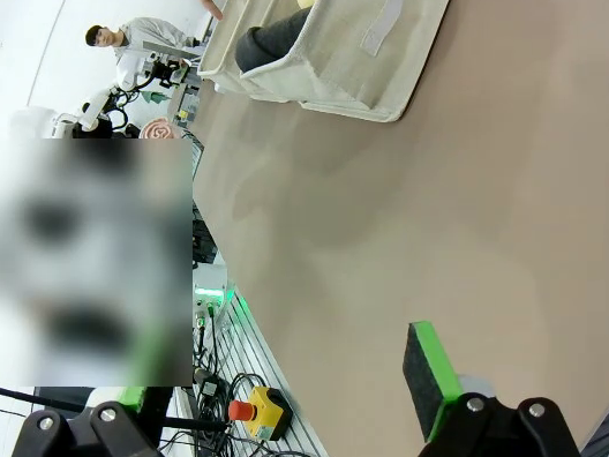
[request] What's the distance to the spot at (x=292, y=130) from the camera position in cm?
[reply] 67.5
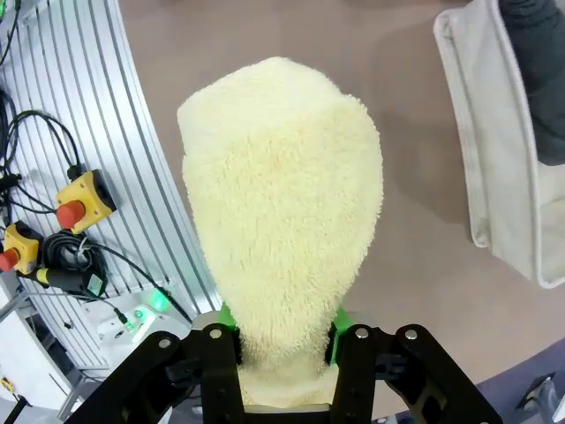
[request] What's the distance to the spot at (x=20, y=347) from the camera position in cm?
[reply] 57.3
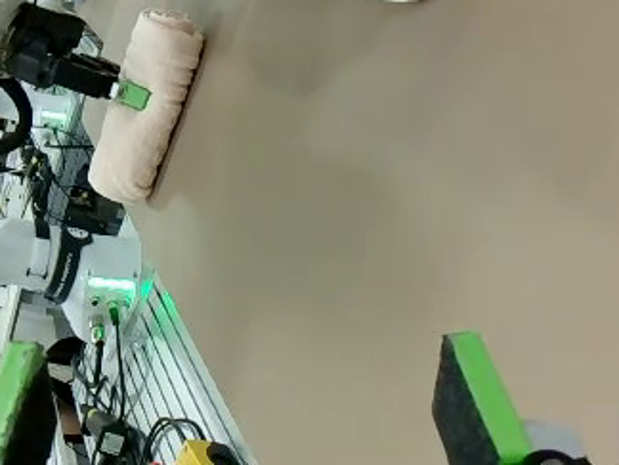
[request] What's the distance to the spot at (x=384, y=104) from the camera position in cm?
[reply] 43.6
